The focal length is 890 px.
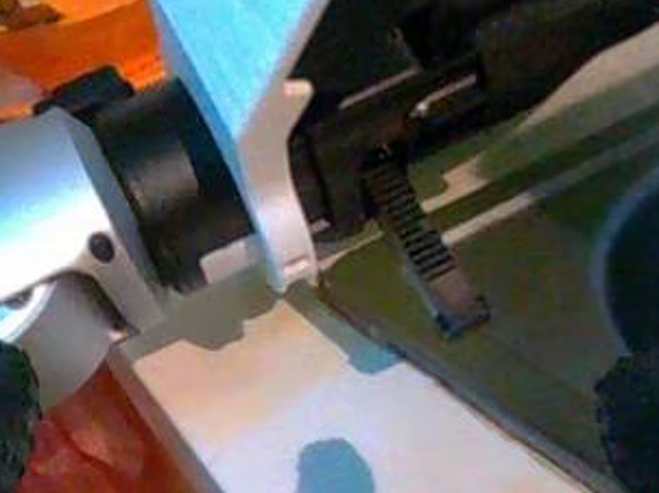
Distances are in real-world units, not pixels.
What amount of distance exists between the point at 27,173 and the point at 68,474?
1.123 feet

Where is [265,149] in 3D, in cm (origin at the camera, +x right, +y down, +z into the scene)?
(-1.3, -1.8, 16.6)

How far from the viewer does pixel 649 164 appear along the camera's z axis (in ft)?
1.075

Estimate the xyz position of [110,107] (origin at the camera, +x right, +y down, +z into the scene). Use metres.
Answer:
(-0.052, -0.032, 0.204)

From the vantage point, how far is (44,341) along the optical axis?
0.178m

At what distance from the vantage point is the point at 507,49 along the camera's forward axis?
0.202 m

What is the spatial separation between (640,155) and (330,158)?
17.7 cm

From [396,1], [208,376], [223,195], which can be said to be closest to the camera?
[396,1]

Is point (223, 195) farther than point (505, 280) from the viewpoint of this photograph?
No

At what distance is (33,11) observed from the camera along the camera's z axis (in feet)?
1.658

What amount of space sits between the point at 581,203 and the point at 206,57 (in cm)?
18.7

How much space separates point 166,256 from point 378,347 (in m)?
0.090

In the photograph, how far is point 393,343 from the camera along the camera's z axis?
26.2cm

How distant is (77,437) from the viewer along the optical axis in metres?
0.483

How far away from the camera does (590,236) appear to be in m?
0.294

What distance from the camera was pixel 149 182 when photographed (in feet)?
0.628

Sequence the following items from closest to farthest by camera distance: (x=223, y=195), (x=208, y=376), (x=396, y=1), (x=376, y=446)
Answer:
(x=396, y=1) < (x=223, y=195) < (x=376, y=446) < (x=208, y=376)

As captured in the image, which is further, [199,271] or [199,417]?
[199,417]

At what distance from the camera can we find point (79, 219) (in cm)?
17.9

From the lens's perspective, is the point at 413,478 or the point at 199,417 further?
the point at 199,417

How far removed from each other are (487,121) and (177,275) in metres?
0.083

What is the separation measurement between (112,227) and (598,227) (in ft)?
0.590

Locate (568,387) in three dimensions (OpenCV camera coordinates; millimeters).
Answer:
(61, 37, 231)
